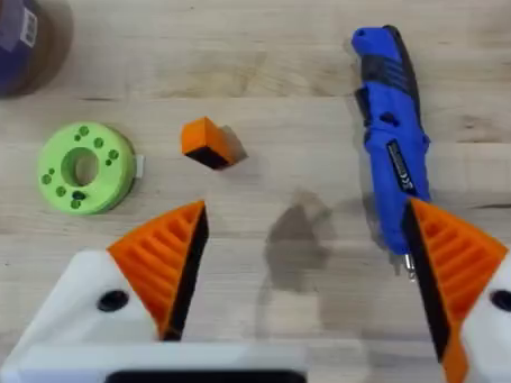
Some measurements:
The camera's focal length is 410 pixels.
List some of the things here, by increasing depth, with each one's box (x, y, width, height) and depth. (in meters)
- orange cube: [181, 117, 54, 53], 0.317 m
- blue electric screwdriver: [352, 26, 78, 253], 0.346 m
- green plastic ring: [37, 122, 99, 93], 0.390 m

